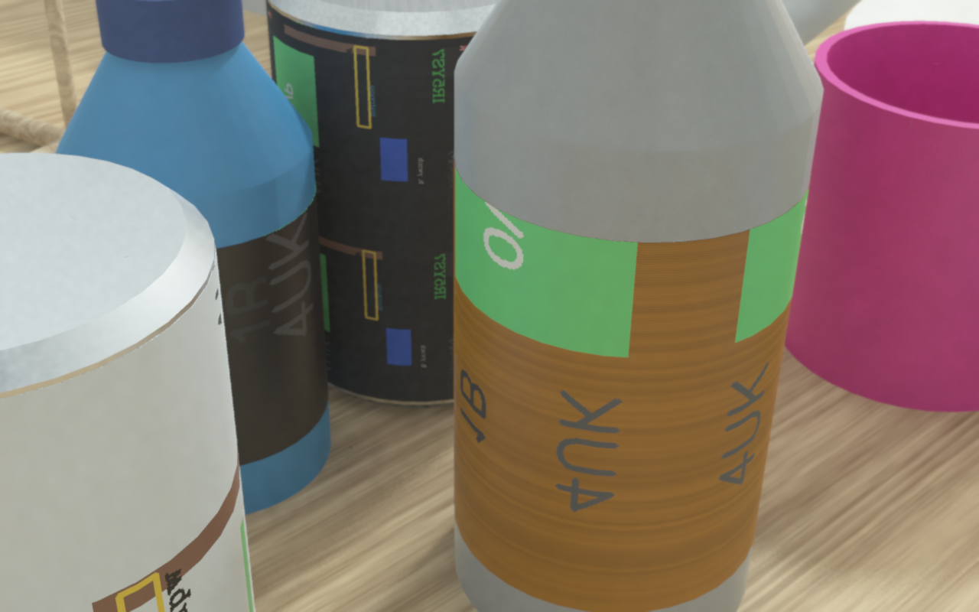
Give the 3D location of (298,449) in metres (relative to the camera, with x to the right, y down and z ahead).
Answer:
(-0.046, 0.035, 0.318)

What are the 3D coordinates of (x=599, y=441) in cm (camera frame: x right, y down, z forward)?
(2.1, 2.5, 24.6)

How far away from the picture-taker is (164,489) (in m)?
0.202

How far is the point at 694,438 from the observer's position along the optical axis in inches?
9.77

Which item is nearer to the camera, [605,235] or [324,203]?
[605,235]

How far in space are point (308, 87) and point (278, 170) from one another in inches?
1.53

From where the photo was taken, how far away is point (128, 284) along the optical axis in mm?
193

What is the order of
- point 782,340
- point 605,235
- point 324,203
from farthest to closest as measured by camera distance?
point 324,203 > point 782,340 > point 605,235

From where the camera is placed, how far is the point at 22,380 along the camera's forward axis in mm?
177

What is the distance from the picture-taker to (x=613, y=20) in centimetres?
21.6

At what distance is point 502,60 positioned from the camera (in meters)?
0.227

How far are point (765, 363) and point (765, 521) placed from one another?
0.078m

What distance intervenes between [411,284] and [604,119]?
0.122m

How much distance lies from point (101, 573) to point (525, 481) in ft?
0.293

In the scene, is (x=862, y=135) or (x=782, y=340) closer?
(x=782, y=340)

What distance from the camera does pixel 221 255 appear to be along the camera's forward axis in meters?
0.279

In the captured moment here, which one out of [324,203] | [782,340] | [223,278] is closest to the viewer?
[782,340]

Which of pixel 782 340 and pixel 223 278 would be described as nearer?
pixel 782 340

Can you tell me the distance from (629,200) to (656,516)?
0.070m

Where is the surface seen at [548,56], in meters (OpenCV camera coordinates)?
(0.010, -0.042, 0.220)

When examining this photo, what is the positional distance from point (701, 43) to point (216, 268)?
0.286 ft

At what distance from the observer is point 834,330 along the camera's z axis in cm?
35.9

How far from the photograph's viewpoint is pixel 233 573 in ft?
0.754
